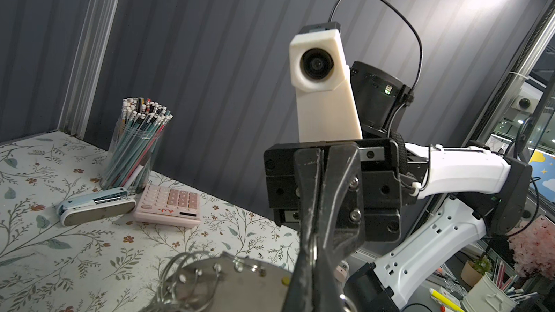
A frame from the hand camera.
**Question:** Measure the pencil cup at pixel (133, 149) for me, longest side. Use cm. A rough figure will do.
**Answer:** 13

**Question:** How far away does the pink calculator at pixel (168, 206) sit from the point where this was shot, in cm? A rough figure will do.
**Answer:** 50

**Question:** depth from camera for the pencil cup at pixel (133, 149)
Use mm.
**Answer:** 484

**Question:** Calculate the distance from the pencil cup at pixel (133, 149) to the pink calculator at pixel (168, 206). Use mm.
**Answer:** 131

